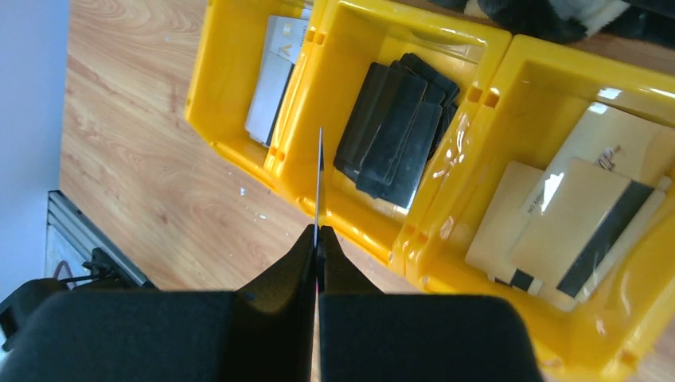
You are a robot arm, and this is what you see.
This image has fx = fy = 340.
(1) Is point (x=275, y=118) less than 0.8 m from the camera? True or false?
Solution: True
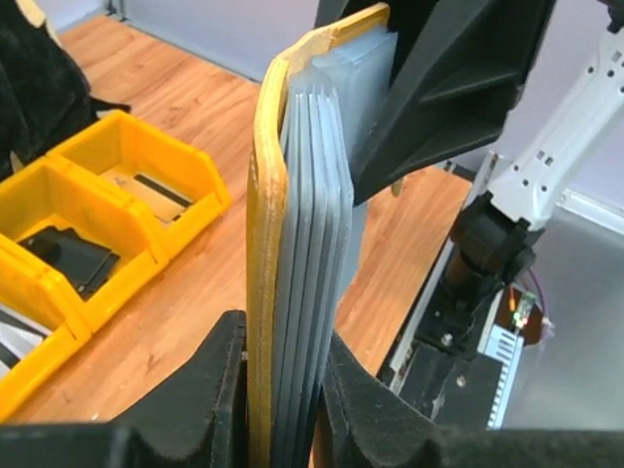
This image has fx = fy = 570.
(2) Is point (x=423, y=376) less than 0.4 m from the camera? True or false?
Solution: False
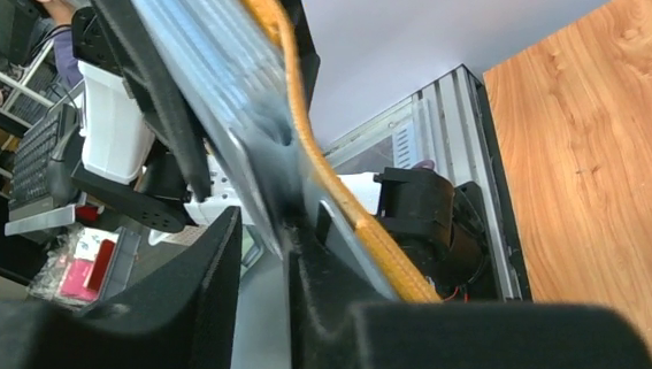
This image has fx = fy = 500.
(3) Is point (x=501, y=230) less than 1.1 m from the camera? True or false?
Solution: True
